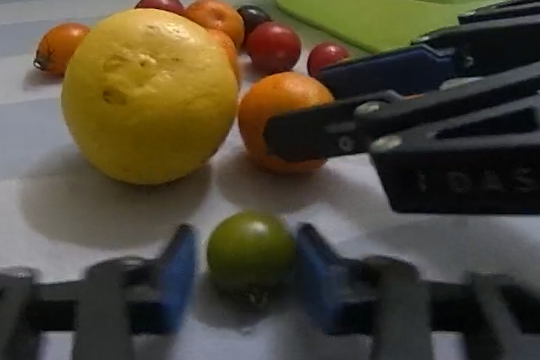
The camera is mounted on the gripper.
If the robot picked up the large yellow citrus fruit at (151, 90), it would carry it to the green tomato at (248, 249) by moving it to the right in the frame.
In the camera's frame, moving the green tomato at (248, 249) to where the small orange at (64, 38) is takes 0.10 m to the left, 0.08 m up and 0.11 m forward.
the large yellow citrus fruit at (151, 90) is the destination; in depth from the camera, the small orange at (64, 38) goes closer
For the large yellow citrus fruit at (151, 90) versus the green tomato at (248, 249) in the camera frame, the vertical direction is up.
